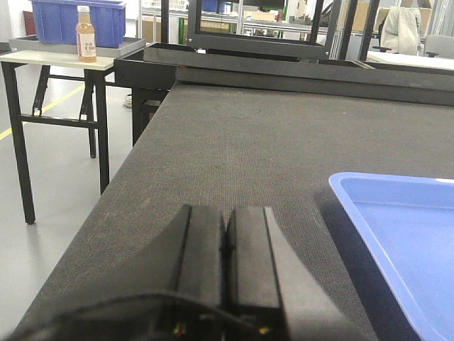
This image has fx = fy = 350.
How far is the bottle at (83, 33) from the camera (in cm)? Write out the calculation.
Actual span ≈ 5.7 cm
Opposite edges: (77, 34), (94, 33)
Span in pixels = √((94 − 77)² + (34 − 33)²) = 17 px
Distance from the camera = focal length × actual span / span in pixels = 350 × 5.7 / 17 = 117.4 cm
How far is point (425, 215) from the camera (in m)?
0.41
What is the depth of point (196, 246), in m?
0.09
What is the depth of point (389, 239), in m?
0.36
